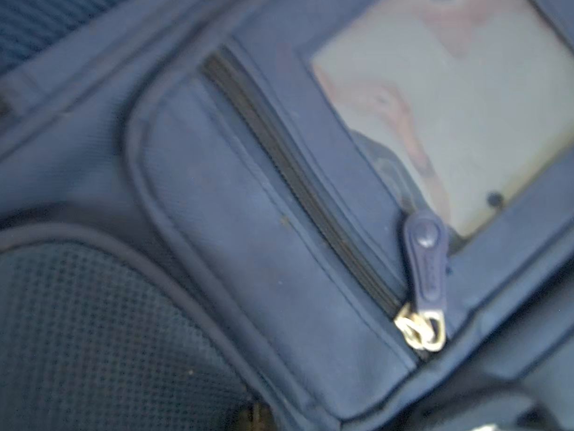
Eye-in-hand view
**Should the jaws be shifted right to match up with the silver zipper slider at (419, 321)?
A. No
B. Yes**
B. Yes

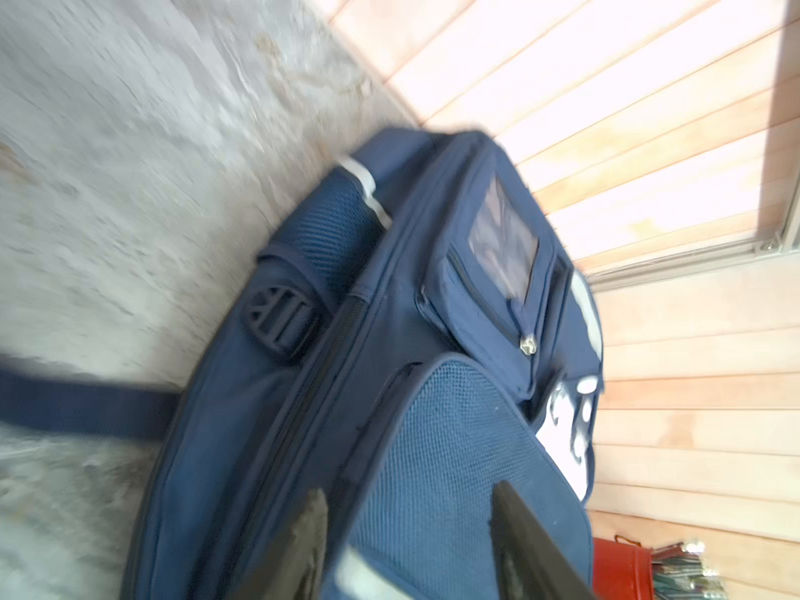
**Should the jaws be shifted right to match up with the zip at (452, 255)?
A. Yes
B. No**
A. Yes

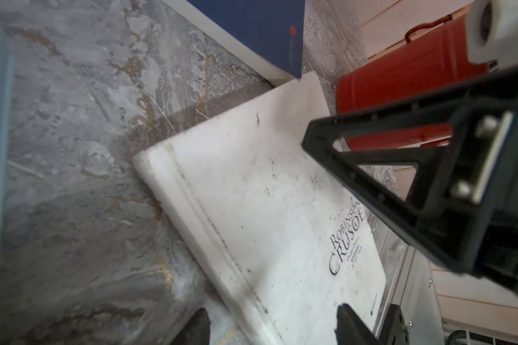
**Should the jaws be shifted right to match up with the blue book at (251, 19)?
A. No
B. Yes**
A. No

